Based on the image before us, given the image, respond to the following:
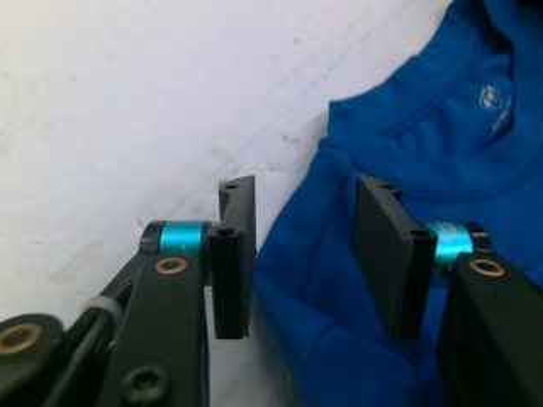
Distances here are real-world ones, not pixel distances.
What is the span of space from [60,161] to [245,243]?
0.085m

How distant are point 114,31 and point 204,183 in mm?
85

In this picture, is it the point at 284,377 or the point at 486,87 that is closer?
the point at 284,377

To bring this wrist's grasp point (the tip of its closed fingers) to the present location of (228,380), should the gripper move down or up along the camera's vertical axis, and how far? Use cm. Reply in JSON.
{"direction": "down", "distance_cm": 4.1}

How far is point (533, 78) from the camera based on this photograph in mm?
168

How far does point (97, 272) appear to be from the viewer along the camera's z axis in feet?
0.361

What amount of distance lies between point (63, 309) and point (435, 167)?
0.422 ft

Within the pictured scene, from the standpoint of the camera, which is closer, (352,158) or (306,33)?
(352,158)

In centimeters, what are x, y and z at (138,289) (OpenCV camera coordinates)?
(-2.3, 1.5, 6.3)

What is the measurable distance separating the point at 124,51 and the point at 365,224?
0.407ft

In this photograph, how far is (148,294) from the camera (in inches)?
2.42

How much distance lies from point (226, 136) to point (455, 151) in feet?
0.285

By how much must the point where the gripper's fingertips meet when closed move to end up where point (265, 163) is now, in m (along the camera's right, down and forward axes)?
(-0.012, -0.022, 0.022)

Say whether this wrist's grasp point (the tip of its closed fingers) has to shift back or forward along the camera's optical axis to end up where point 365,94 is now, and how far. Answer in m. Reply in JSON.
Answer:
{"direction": "forward", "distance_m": 0.040}

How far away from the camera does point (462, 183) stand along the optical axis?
0.420 ft

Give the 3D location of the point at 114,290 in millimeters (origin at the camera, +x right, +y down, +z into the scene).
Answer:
(-30, 17, 70)

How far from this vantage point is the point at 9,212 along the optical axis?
0.115m

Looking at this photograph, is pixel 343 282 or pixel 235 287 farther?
pixel 343 282

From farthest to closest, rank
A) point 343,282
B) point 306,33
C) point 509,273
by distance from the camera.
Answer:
point 306,33
point 343,282
point 509,273

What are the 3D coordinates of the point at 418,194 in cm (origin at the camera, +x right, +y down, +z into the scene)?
(4.9, -0.3, 12.2)

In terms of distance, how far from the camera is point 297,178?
0.135 m

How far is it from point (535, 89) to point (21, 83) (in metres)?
0.216

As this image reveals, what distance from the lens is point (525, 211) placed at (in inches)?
4.99

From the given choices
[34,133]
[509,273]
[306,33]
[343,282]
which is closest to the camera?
[509,273]

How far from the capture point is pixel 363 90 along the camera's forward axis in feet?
0.525

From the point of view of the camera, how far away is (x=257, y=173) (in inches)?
5.25

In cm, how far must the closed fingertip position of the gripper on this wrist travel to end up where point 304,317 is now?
3.3
